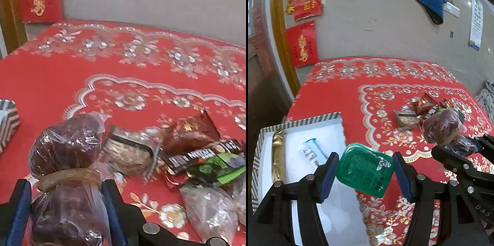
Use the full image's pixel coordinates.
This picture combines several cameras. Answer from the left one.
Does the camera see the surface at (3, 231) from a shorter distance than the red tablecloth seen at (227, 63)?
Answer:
Yes
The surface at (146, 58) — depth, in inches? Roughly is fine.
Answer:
18 inches
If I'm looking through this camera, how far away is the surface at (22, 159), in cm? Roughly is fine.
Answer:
26 centimetres
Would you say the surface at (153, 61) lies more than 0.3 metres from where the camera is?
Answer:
Yes
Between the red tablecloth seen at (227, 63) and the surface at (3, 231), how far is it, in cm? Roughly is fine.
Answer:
55 centimetres
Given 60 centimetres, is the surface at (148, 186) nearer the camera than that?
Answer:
Yes
